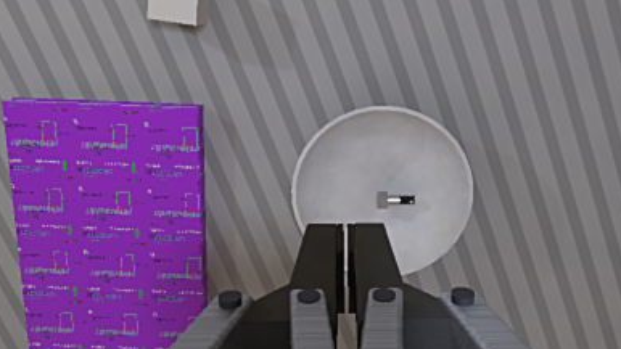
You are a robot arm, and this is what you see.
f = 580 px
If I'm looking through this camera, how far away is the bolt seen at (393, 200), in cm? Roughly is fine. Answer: Roughly 44cm.
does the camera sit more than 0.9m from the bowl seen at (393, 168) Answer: No.
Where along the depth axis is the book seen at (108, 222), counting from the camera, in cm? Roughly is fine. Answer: Roughly 46cm.
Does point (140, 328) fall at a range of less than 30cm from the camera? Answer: No.
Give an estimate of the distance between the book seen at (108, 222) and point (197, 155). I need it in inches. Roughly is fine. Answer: Roughly 4in.
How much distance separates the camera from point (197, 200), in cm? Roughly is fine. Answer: Roughly 45cm.
